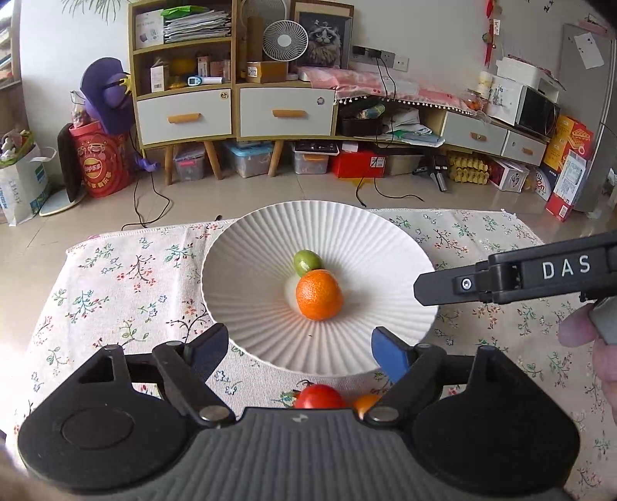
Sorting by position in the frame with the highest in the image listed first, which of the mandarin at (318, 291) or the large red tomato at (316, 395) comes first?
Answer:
the mandarin
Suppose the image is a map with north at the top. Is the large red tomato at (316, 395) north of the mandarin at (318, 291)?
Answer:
no
